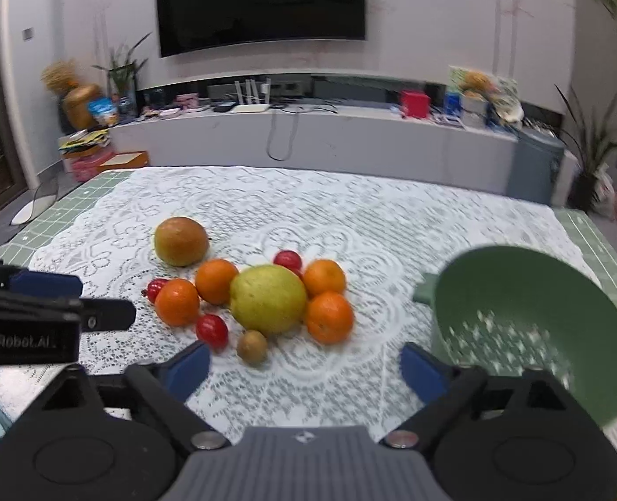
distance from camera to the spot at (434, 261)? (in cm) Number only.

38.3

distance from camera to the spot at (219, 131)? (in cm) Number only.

165.4

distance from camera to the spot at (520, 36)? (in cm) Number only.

119.0

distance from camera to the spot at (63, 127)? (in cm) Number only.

186.7

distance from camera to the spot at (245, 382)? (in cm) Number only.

25.4

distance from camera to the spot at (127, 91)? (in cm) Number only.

177.1

